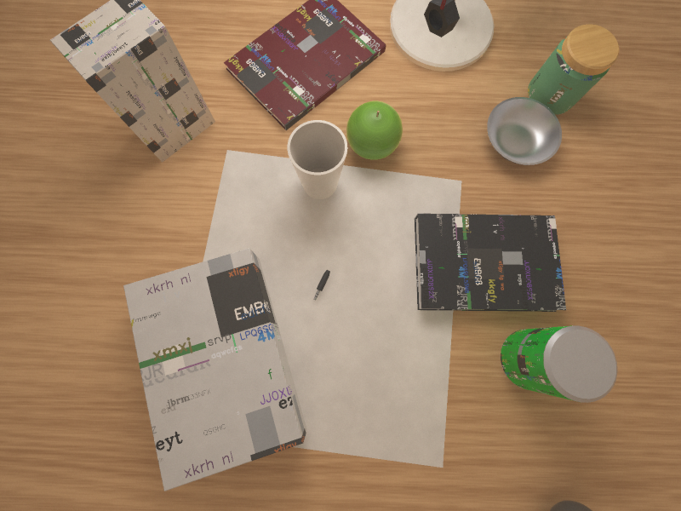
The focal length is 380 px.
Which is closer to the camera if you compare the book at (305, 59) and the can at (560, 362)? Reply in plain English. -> Pretty sure it's the can.
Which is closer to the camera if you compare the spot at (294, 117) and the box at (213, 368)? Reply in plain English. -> Pretty sure it's the box at (213, 368).
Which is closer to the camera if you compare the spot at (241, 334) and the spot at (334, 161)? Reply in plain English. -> Pretty sure it's the spot at (241, 334).
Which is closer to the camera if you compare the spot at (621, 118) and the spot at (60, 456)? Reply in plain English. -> Pretty sure it's the spot at (60, 456).
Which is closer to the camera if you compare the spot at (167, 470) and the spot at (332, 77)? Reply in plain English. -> Pretty sure it's the spot at (167, 470).
